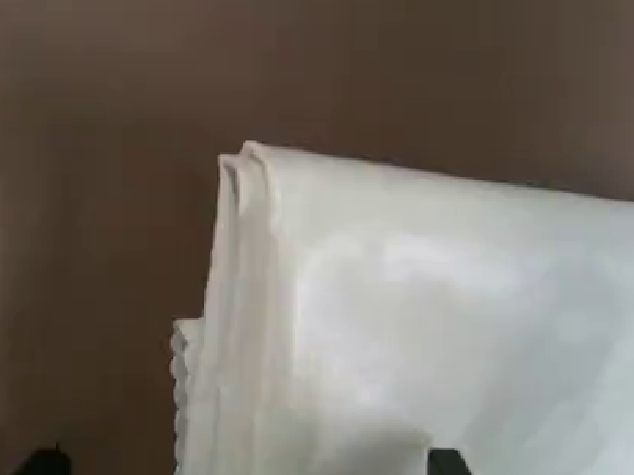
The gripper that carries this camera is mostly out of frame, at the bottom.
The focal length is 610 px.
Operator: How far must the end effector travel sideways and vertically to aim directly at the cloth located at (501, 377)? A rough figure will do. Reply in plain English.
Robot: It needs 3 in right and 1 in up.
